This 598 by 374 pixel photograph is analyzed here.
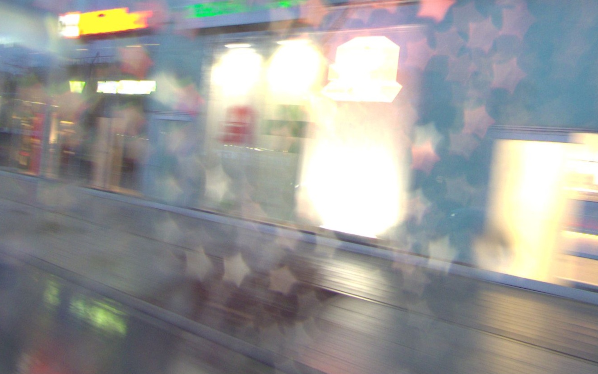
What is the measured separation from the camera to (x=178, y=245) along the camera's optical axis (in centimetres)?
737

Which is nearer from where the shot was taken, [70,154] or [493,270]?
[493,270]

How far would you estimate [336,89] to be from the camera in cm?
868

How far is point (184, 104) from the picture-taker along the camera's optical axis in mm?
10851

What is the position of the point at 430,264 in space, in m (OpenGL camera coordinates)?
(2.24, -1.28, -7.67)

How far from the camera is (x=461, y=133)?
7436 mm

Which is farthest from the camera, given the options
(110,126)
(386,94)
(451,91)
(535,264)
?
(110,126)

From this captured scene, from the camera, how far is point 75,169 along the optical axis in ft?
43.2

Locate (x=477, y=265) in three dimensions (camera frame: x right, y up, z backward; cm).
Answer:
(289, -122, -726)

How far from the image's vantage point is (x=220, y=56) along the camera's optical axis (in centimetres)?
554

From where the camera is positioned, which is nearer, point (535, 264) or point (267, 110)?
point (267, 110)

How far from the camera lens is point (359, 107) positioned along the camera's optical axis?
868 centimetres

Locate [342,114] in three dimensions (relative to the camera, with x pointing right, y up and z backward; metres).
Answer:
(0.86, 1.39, -8.84)

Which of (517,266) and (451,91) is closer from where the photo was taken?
(517,266)

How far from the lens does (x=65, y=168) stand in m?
14.5

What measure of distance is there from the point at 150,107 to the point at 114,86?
5.64ft

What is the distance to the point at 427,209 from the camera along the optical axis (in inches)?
305

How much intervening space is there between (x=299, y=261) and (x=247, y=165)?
2.33 m

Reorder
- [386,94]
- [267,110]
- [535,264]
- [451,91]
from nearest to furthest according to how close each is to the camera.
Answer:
[267,110] → [535,264] → [451,91] → [386,94]

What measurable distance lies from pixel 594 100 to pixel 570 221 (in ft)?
5.69

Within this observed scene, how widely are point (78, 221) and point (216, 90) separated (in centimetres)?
399

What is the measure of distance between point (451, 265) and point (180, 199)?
645 cm

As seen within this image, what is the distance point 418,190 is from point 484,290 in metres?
1.88
